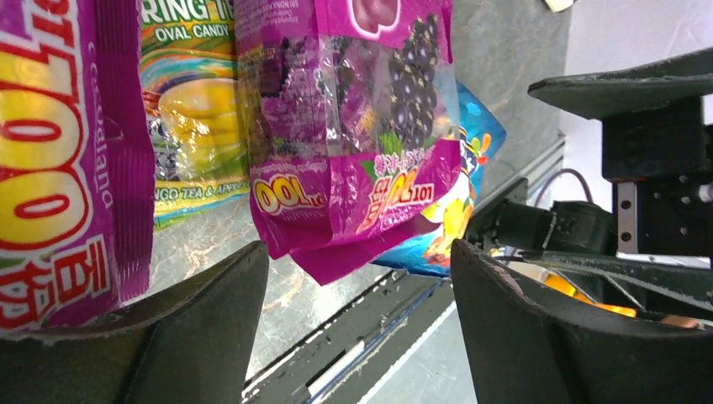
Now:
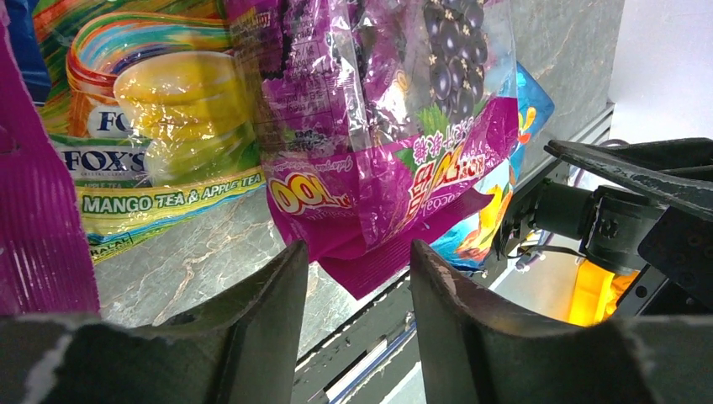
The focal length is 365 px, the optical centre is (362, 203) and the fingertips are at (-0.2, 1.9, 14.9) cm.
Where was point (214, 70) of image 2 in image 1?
[230, 93]
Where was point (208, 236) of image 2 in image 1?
[213, 231]
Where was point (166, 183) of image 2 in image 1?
[190, 179]
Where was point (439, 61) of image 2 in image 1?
[398, 101]
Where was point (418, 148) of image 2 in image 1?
[378, 162]
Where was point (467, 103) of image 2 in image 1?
[419, 137]
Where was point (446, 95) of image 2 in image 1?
[403, 127]
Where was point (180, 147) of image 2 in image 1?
[201, 151]
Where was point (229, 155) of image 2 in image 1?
[239, 160]
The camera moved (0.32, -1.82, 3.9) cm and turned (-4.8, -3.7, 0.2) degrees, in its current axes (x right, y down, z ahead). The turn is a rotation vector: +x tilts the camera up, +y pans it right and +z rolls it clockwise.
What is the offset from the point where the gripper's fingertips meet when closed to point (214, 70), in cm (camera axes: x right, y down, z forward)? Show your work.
Same point in image 1: (230, 93)
Lens distortion: small
Corrected for the turn = (230, 93) rotated by (4.8, 3.7, -0.2) degrees = (252, 62)
Disparity in x = 252 - 214 = 38 px
Pixels from centre = 252 - 362 = -110 px
Depth = (focal length · move right - pixels from centre · move ahead) / disparity = (365 · 0.32 - (-110) · 3.9) / 38 = (116.8 - (-429)) / 38 = 545.8 / 38 = 14.4 cm
Right of the camera = (x - centre x) · depth / focal length = (214 - 362) · 14.4 / 365 = -5.8 cm
Down from the camera = (y - centre y) · depth / focal length = (70 - 203) · 14.4 / 365 = -5.2 cm
Offset = (right, down, depth) - fingertips = (-5.8, -5.2, 14.4) - (-0.2, 1.9, 14.9) = (-5.6, -7.1, -0.5) cm
Is that point where the fingertips would close? no
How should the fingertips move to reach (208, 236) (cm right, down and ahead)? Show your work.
Same point in image 1: (213, 231)
Lens distortion: small
Corrected for the turn = (213, 231) rotated by (4.8, 3.7, -0.2) degrees = (240, 201)
Disparity in y = 201 - 236 = -35 px
Pixels from centre = 201 - 203 = -2 px
Depth = (focal length · move down - pixels from centre · move ahead) / disparity = (365 · (-1.82) - (-2) · 3.9) / (-35) = (-664.3 - (-7.8)) / (-35) = -656.5 / (-35) = 18.8 cm
Right of the camera = (x - centre x) · depth / focal length = (208 - 362) · 18.8 / 365 = -7.9 cm
Down from the camera = (y - centre y) · depth / focal length = (236 - 203) · 18.8 / 365 = 1.7 cm
Offset = (right, down, depth) - fingertips = (-7.9, 1.7, 18.8) - (-0.2, 1.9, 14.9) = (-7.7, -0.2, 3.9) cm
Is that point where the fingertips would close? no
